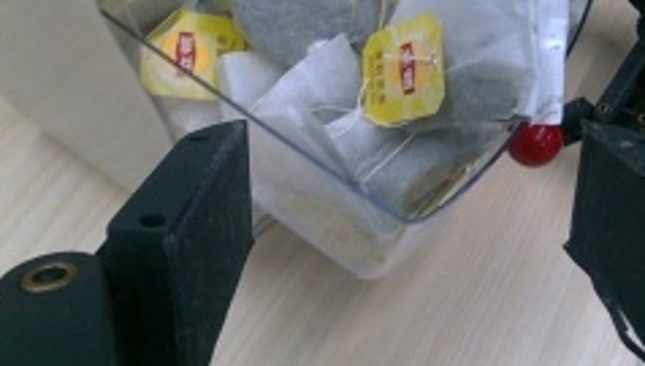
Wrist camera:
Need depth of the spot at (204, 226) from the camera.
I'd say 8.3 cm.
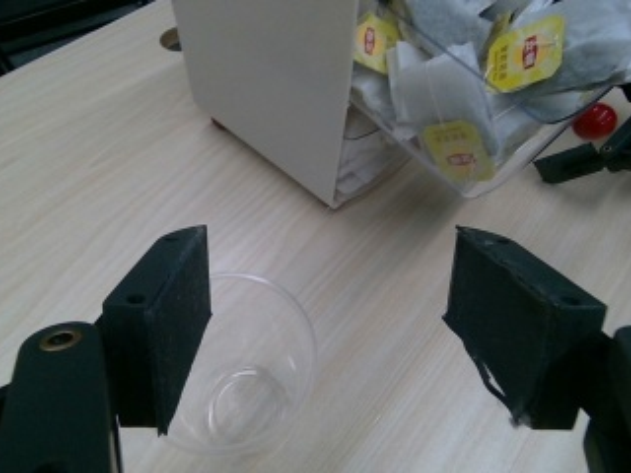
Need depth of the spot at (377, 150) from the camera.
I'd say 28.2 cm.
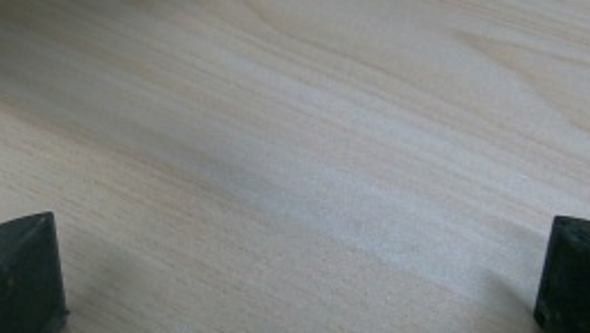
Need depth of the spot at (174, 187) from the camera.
I'd say 11.0 cm.
